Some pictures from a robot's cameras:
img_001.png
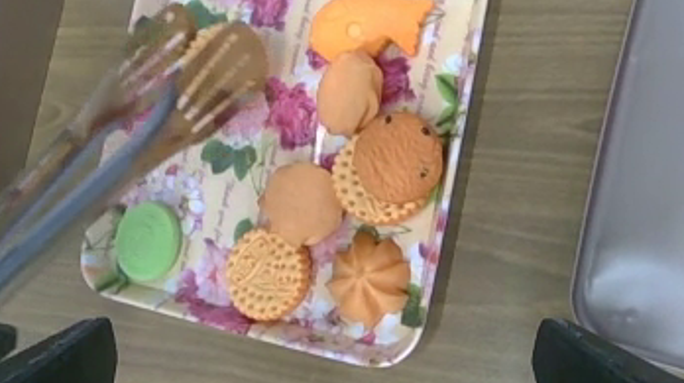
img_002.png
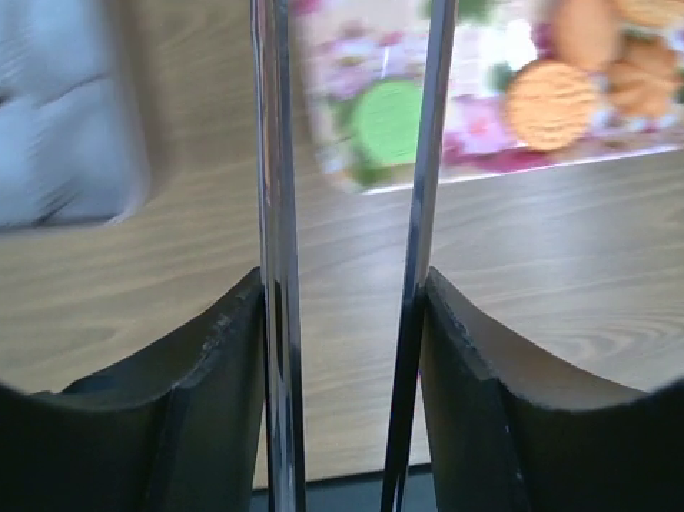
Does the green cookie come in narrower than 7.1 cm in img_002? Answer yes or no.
Yes
